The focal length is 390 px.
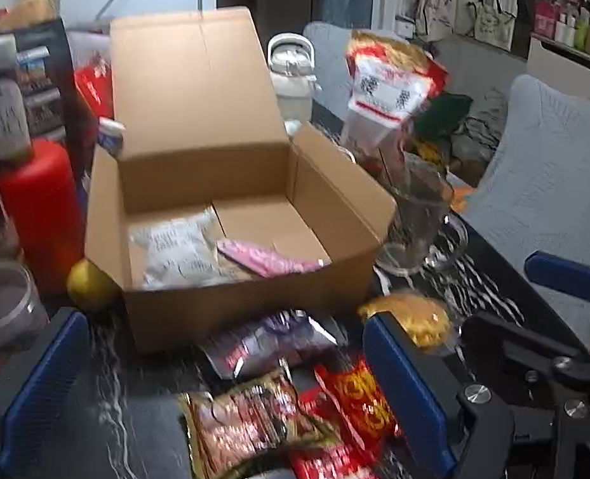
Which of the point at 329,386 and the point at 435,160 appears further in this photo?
the point at 435,160

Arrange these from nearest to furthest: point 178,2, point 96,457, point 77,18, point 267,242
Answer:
point 96,457
point 267,242
point 77,18
point 178,2

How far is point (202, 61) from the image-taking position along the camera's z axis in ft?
1.675

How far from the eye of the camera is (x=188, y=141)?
0.476 m

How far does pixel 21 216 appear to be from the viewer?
28.8cm

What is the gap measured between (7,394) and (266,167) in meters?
0.490

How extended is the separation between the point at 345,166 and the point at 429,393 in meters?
0.359

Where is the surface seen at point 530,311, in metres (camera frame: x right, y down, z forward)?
(0.304, 0.096, 0.427)

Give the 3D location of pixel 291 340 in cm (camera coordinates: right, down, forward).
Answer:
(-0.1, 8.9, 33.7)

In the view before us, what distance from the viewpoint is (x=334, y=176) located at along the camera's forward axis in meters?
0.439

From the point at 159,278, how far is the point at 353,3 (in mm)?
2212

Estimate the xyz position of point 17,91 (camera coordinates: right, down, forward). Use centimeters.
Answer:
(-22.8, -12.2, 24.7)

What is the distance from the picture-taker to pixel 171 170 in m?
0.481

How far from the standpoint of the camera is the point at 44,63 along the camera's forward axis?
34.3cm

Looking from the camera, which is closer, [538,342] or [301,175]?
[538,342]

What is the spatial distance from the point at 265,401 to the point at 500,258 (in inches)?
15.88

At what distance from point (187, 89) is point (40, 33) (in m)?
0.216

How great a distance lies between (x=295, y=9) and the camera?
300.9 centimetres

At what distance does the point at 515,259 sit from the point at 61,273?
0.813 m

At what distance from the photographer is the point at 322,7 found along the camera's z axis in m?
2.076

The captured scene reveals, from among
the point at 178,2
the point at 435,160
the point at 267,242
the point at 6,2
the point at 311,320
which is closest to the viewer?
the point at 311,320

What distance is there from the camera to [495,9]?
2052 millimetres

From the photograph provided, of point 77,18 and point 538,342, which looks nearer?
point 538,342
